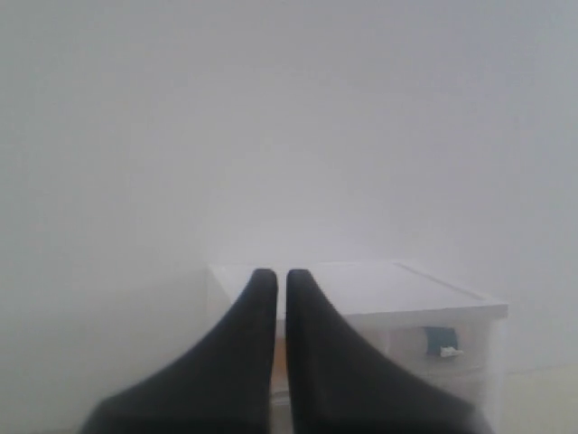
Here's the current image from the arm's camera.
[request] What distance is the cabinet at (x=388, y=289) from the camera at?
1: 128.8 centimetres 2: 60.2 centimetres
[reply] 2: 60.2 centimetres
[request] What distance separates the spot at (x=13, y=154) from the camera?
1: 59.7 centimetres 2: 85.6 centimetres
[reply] 1: 59.7 centimetres
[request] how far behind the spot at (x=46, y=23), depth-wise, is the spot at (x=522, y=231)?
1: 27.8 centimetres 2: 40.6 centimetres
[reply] 1: 27.8 centimetres
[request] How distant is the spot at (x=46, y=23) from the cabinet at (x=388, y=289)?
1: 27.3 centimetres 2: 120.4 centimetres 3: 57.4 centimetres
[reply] 3: 57.4 centimetres
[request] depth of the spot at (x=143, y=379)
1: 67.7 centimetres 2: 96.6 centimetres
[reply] 1: 67.7 centimetres
